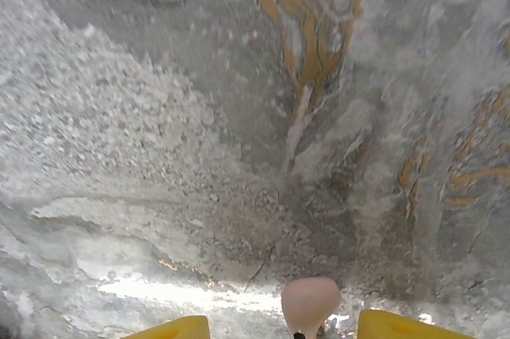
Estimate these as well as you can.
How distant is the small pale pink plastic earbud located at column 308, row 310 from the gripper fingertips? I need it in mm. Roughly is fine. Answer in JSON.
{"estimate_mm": 11}
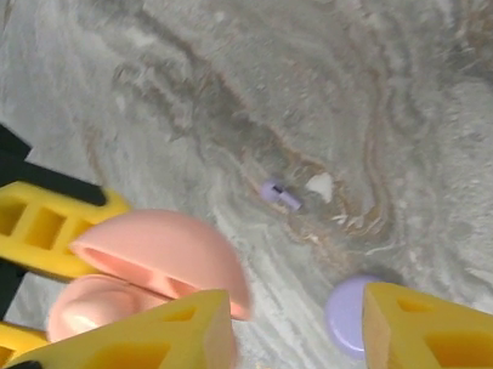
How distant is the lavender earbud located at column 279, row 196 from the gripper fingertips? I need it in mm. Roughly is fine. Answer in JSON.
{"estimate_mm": 241}
